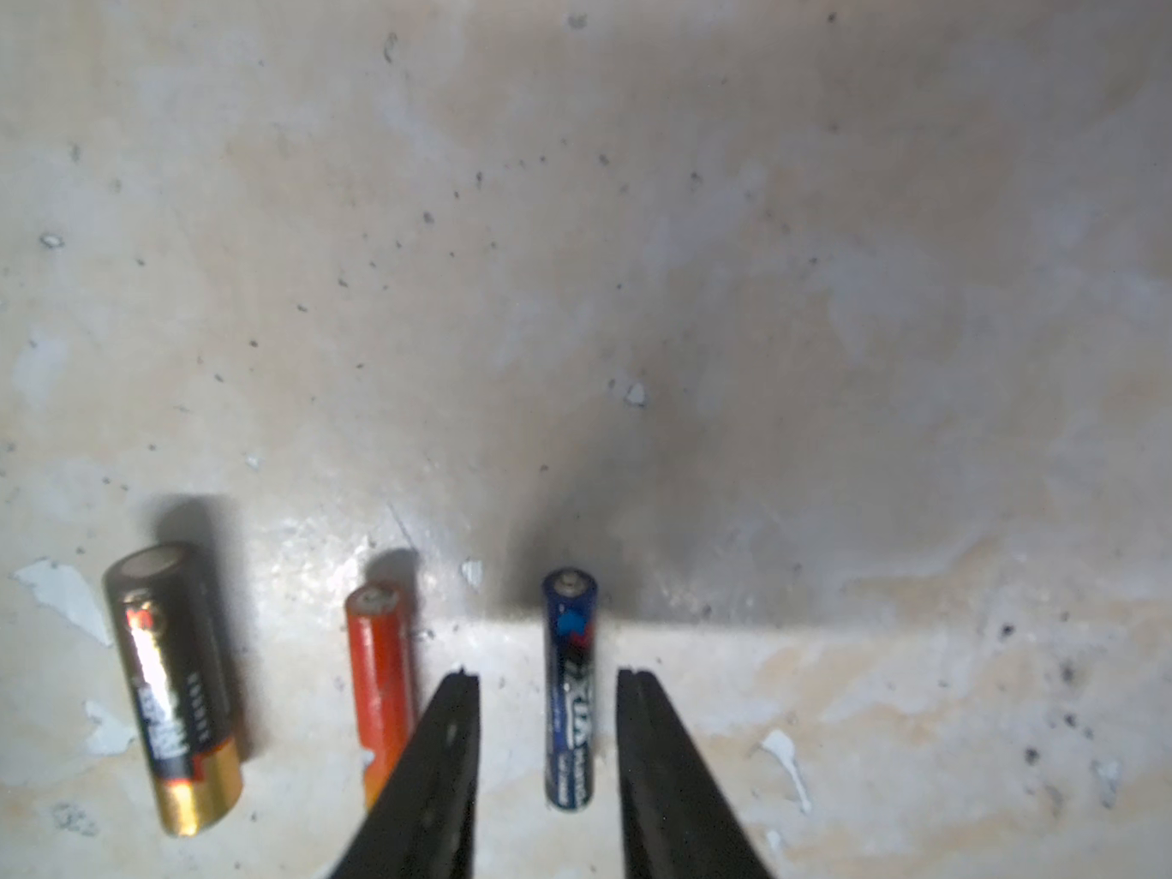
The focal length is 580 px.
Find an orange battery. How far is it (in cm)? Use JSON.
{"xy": [379, 656], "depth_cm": 10.0}
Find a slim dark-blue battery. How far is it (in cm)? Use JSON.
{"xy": [567, 690], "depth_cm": 10.2}
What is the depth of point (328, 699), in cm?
11.3
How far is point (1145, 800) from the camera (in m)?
0.116
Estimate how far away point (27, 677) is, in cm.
11.3
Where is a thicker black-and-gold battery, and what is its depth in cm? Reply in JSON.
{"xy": [177, 690], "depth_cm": 9.9}
